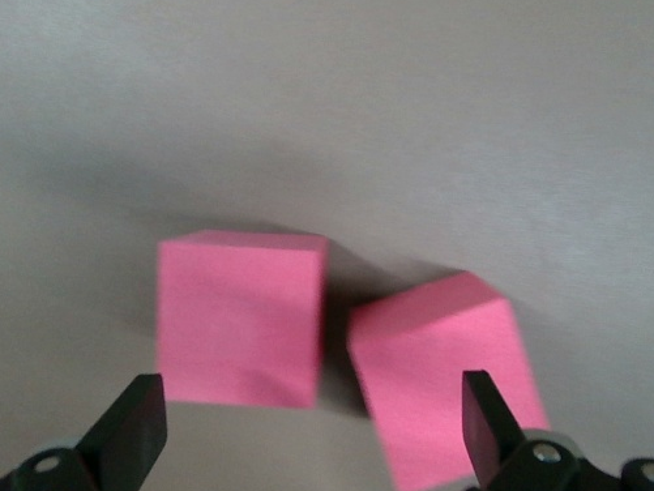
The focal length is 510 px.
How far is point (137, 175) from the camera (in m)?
0.24
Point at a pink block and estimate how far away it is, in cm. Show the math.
Pixel: (413, 342)
Edge pixels: (369, 405), (525, 353)
Apparent size = √((525 − 369)² + (405 − 353)²) = 164 px
Physical size ≈ 6.1 cm
Distance = focal length × physical size ÷ apparent size = 510 × 6.1 ÷ 164 = 19.0 cm
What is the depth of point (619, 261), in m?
0.24
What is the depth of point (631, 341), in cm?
24.0
